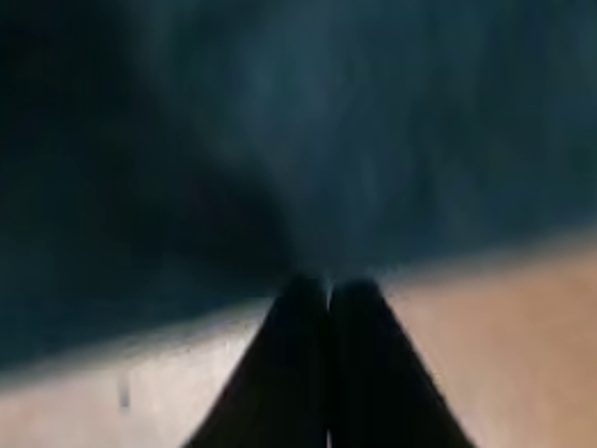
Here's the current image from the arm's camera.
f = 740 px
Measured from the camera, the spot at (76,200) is 10.2cm away.
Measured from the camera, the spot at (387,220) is 10.1cm away.
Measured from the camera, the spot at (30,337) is 11.8cm away.
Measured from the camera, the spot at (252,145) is 9.5cm away.
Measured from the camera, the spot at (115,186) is 10.0cm away.
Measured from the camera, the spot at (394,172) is 9.7cm away.
